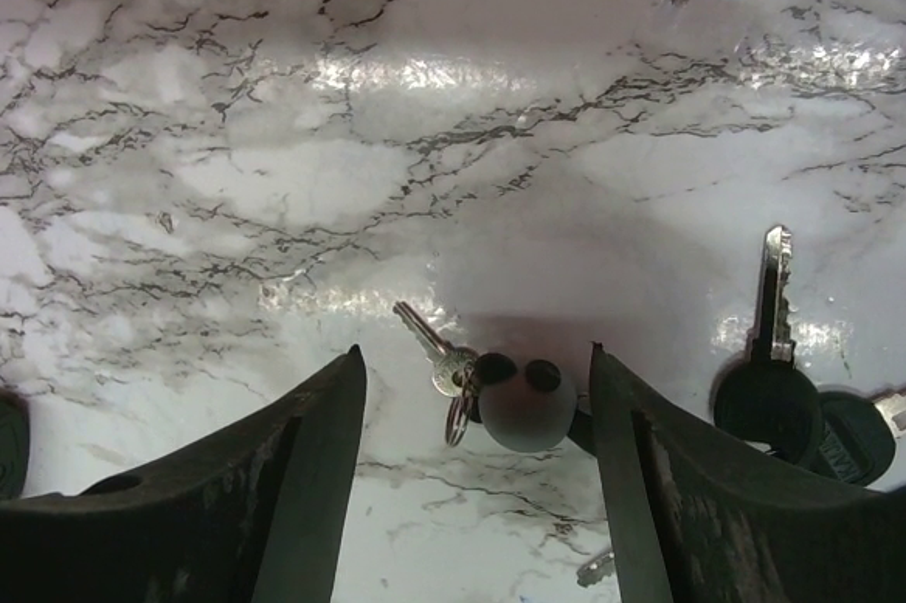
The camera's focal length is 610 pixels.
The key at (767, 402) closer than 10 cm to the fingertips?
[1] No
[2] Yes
[2] Yes
